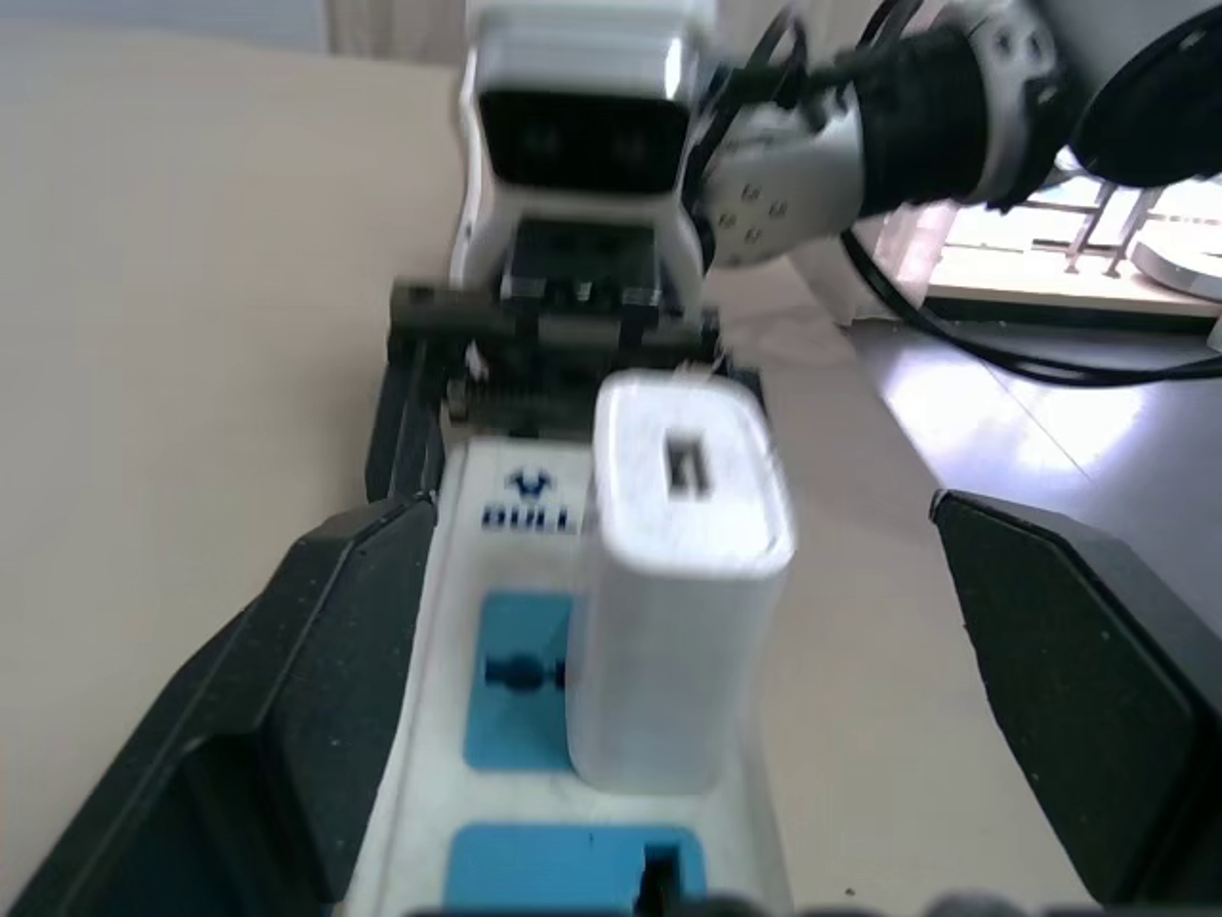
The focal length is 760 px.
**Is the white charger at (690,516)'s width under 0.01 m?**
no

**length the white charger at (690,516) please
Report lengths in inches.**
2.5 in

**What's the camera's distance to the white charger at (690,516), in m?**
0.094 m

